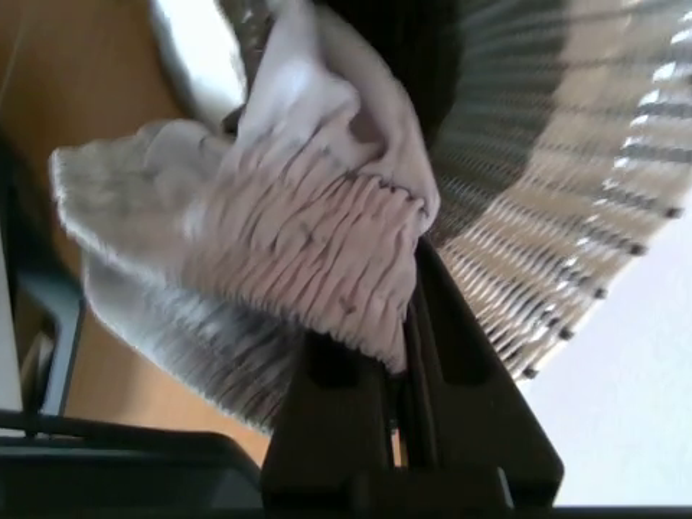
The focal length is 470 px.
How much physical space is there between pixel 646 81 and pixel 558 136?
0.08 m

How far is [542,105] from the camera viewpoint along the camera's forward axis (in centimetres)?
40.1

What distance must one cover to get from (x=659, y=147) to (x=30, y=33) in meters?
0.59

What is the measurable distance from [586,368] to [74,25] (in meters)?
0.82

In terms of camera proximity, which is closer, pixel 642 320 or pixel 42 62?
pixel 42 62

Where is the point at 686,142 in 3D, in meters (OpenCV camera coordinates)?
(0.219, -0.076, 0.296)

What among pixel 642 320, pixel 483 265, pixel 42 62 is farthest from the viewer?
pixel 642 320

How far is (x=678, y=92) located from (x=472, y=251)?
18.3cm

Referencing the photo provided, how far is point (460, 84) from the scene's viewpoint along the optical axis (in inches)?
19.54

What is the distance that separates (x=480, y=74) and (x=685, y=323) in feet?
1.50

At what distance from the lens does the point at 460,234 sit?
433 millimetres

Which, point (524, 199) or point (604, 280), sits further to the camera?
point (524, 199)

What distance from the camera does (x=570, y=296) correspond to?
1.061 ft

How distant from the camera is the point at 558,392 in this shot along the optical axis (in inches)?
29.26

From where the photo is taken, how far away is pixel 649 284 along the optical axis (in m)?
0.68

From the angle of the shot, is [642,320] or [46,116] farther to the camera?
[642,320]

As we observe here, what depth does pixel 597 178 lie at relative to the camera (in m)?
0.35

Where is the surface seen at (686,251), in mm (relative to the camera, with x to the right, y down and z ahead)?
(480, -11, 648)

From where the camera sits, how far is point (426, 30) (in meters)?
0.52

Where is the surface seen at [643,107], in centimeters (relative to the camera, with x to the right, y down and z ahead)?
(20.8, -10.6, 32.2)

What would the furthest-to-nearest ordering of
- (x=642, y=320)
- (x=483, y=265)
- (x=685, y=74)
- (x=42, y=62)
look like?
(x=642, y=320)
(x=42, y=62)
(x=483, y=265)
(x=685, y=74)

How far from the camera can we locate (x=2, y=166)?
359 mm

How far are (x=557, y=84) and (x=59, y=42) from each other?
498 mm
